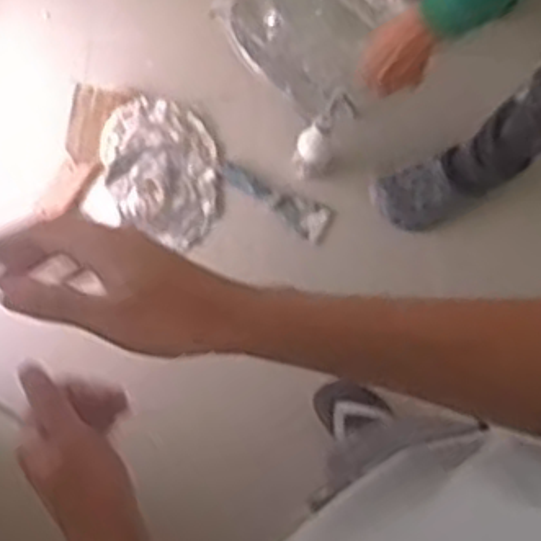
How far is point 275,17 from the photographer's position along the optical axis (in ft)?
5.403

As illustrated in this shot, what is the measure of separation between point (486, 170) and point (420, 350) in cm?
104.3

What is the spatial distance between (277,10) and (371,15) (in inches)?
6.30

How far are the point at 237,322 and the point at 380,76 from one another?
0.776 meters

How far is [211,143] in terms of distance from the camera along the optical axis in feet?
5.199

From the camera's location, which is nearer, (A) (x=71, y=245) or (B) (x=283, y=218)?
(A) (x=71, y=245)

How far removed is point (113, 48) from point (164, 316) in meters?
1.191

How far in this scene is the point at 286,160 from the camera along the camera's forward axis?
1637 millimetres

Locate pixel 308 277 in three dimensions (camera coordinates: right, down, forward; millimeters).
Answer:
(60, 10, 1587)

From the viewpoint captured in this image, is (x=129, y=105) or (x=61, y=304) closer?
(x=61, y=304)

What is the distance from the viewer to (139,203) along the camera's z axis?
1542 millimetres

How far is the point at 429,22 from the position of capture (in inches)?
44.85

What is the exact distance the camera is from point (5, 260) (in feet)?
1.902

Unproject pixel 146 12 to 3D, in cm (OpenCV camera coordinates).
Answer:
(-20.9, -43.4, 164.5)

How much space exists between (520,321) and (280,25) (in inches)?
47.54

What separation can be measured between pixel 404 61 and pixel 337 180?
39.9 cm

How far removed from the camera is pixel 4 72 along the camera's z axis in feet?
5.299

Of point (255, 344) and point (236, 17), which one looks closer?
point (255, 344)

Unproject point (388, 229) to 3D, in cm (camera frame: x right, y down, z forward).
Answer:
(19.0, -6.7, 160.8)

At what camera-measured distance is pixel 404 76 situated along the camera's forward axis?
123.0 centimetres

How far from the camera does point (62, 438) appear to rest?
622 mm
